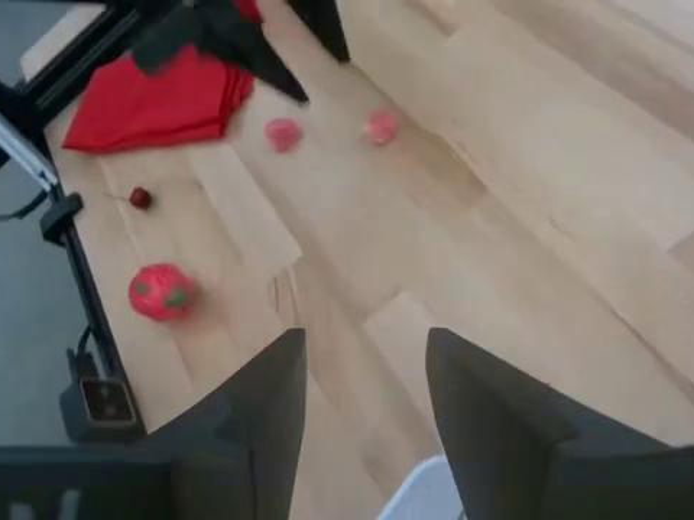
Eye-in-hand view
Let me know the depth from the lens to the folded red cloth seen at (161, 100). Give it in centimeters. 50.4
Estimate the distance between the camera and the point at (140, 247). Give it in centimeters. 46.1
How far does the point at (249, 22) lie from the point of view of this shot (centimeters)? 27.9
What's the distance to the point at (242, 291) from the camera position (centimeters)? 39.8
